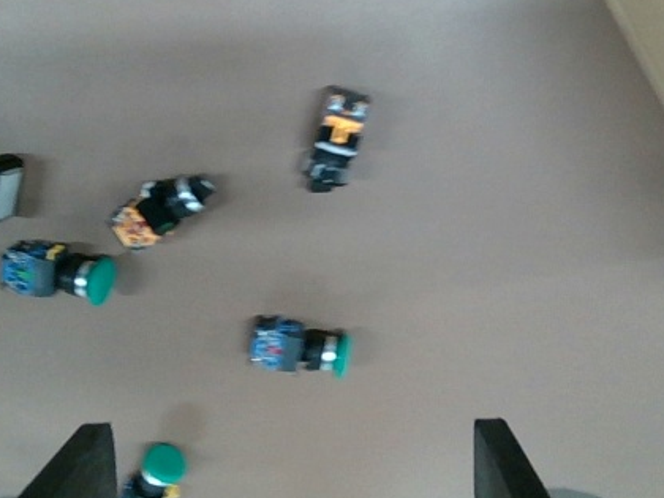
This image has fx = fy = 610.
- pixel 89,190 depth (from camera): 47.3 cm.
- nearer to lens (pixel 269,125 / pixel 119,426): Pixel 269,125.
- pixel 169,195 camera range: 45.5 cm.
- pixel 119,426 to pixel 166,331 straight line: 10.8 cm.
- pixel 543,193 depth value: 47.7 cm.
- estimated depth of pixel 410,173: 47.0 cm.
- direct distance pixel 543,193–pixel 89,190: 35.4 cm.
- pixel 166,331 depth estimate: 52.0 cm.
